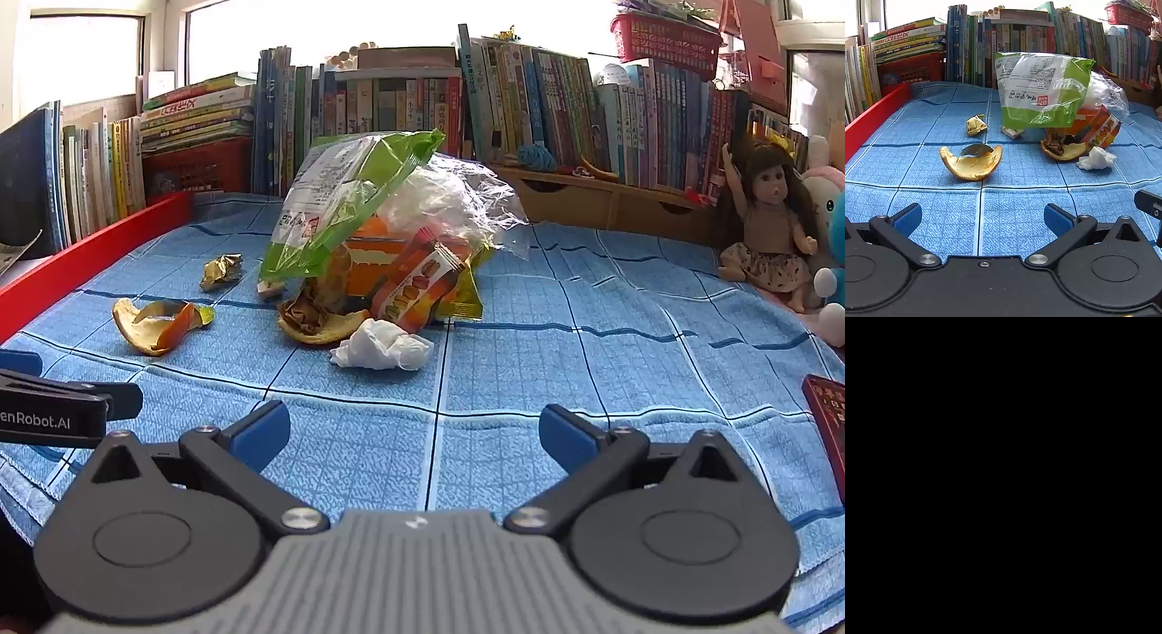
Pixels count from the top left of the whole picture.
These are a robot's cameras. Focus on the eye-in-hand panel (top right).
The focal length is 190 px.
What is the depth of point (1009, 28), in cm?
49.2
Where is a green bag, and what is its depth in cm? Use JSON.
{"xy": [1040, 88], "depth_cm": 30.3}
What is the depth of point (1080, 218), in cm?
8.3
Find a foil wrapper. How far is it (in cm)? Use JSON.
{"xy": [976, 124], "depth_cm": 32.7}
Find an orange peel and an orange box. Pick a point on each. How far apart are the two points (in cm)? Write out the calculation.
Orange peel: at (971, 161), depth ≈ 25.8 cm
Orange box: at (1098, 128), depth ≈ 26.1 cm
Offset across the image ≈ 20.8 cm
Depth offset = 26.1 - 25.8 = 0.3 cm
Distance = √(offset across the image² + depth offset²) = √(20.8² + 0.3²) = 20.8 cm
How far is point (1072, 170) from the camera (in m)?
0.251
